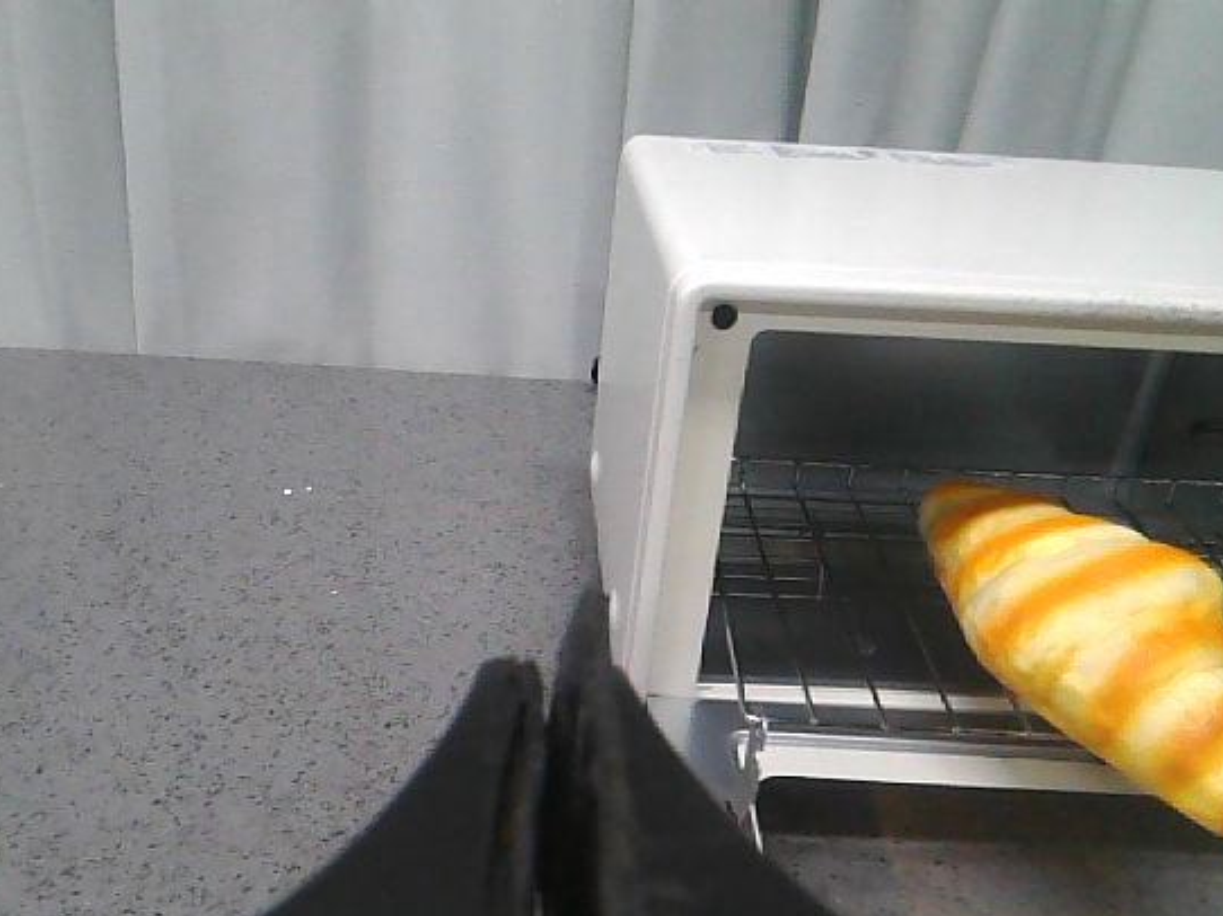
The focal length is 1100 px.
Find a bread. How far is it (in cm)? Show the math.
Position in the image: (1100, 621)
Edge pixels: (1045, 719), (1165, 547)
Apparent size = √((1165 - 1045)² + (719 - 547)²) = 210 px
Physical size ≈ 6.8 cm
Depth = focal length · physical size / apparent size = 1100 · 6.8 / 210 = 35.6 cm
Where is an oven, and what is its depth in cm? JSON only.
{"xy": [845, 328], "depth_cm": 33.6}
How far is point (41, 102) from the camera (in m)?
0.677
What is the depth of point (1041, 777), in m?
0.392
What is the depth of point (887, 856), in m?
0.400
